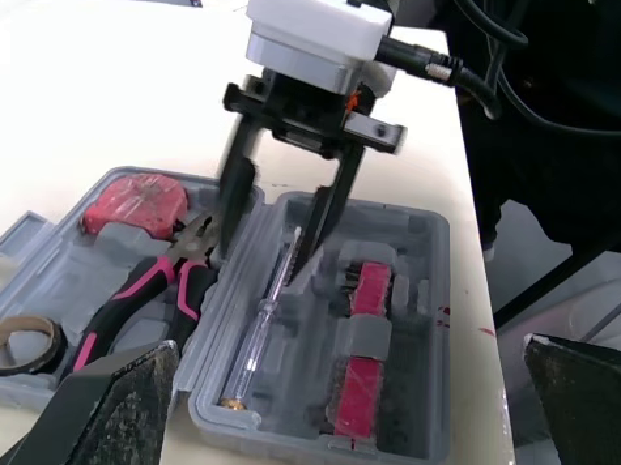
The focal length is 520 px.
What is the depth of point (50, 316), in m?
0.27
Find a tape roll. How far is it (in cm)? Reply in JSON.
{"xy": [17, 344], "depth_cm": 25.4}
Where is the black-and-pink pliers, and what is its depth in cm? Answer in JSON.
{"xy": [140, 304], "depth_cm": 28.0}
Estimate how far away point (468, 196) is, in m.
0.41
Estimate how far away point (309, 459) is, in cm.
22.2
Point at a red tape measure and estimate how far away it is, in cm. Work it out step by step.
Location: (135, 205)
Opposite edges: (94, 201), (187, 209)
Size in the image = √((187 - 94)² + (209 - 201)²) = 93 px
True size ≈ 6.0 cm
Distance from the camera = focal length · true size / size in the image = 520 · 6.0 / 93 = 33.5 cm
